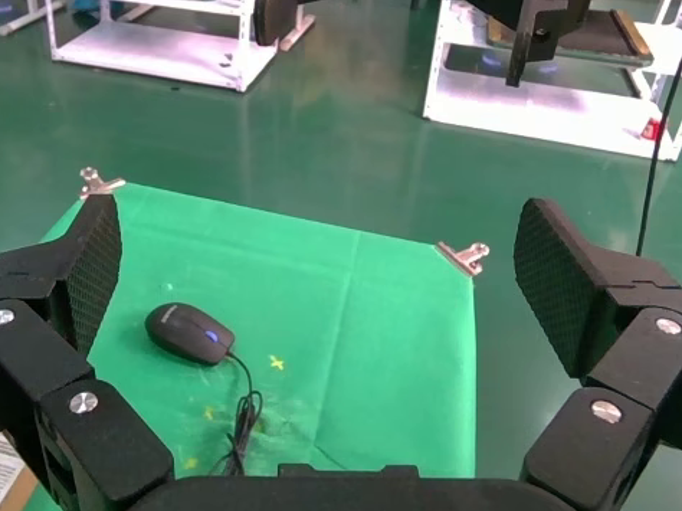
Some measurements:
Would a ruler show the mouse as wider than 10 centimeters?
(A) Yes (B) No
B
How much does the mouse measure along its longest side?
(A) 18 centimeters (B) 10 centimeters
B
